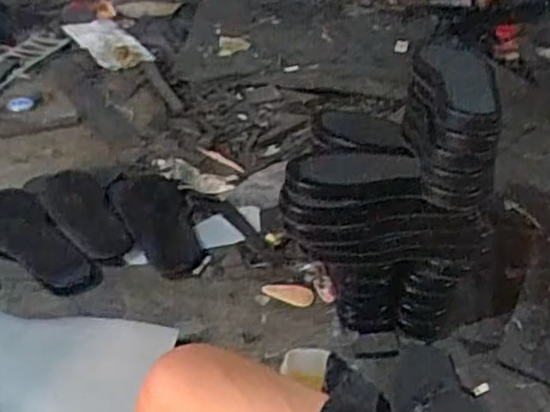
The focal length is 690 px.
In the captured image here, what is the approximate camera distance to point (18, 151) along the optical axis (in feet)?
4.136

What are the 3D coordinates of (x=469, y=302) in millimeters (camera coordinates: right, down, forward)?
(267, 133, 930)

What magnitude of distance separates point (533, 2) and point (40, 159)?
127.6 cm

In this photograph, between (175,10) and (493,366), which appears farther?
(175,10)

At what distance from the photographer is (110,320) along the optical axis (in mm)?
885

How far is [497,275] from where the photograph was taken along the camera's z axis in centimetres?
98.6

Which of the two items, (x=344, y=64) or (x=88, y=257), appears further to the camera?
(x=344, y=64)

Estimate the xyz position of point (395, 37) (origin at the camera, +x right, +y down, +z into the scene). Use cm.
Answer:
(29.7, -41.5, 167.3)

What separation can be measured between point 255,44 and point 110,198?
2.069 feet

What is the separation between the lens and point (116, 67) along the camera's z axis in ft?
5.022

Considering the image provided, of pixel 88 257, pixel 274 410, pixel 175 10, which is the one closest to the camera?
pixel 274 410

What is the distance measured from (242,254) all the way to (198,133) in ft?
1.167

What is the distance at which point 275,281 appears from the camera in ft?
3.264

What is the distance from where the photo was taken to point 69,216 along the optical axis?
42.67 inches

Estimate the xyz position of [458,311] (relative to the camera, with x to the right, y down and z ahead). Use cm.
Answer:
(25.1, 14.4, 92.5)

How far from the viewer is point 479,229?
865 mm

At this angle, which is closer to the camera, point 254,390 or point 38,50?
point 254,390

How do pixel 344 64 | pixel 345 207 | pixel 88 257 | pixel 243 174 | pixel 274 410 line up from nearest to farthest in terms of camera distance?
pixel 274 410
pixel 345 207
pixel 88 257
pixel 243 174
pixel 344 64

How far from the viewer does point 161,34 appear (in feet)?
5.458

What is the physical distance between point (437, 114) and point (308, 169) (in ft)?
0.551

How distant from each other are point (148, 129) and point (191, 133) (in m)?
0.081

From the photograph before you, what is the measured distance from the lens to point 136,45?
1608mm

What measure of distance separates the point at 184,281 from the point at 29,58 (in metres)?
0.828
